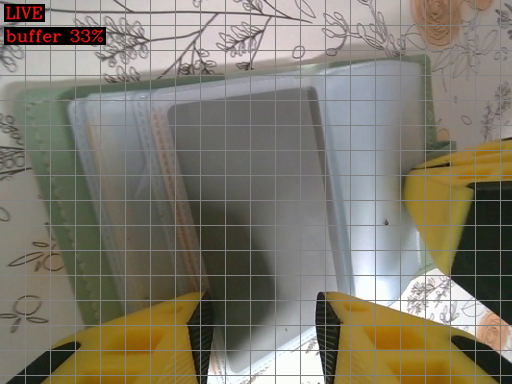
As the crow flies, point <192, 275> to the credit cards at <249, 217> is 26mm.
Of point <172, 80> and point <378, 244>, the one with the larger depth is point <378, 244>.
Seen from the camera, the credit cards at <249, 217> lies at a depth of 104mm.
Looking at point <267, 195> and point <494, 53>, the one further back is point <494, 53>.
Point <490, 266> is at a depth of 98mm.
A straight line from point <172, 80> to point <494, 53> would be 188mm long.
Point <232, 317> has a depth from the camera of 104mm.
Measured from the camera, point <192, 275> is 97mm away.
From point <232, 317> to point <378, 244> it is 68mm.
